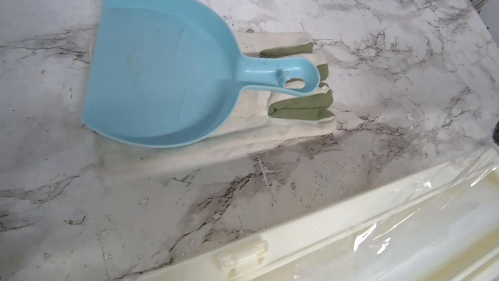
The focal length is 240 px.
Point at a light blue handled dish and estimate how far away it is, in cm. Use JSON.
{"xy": [171, 69], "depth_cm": 23.0}
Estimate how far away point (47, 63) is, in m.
0.208
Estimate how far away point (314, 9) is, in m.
0.348
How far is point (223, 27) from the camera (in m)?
0.233
